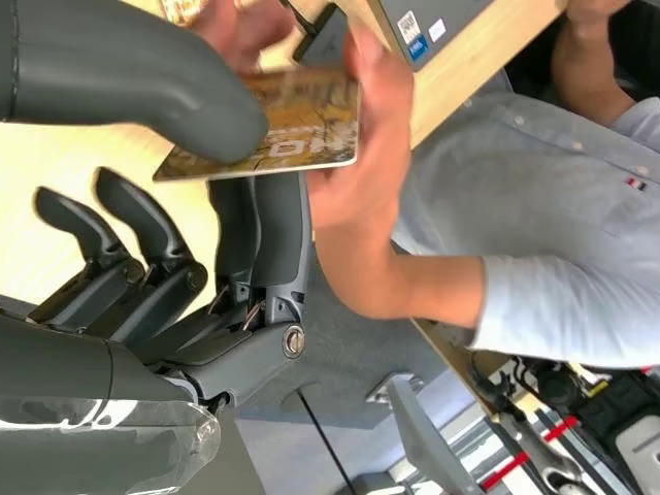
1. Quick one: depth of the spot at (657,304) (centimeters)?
38.5 cm
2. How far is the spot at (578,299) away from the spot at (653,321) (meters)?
0.062 m
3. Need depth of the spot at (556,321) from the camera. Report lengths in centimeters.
38.2 cm
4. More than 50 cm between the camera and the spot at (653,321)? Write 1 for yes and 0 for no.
0
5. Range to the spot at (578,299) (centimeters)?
38.4 cm
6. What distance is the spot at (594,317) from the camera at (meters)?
0.383 m
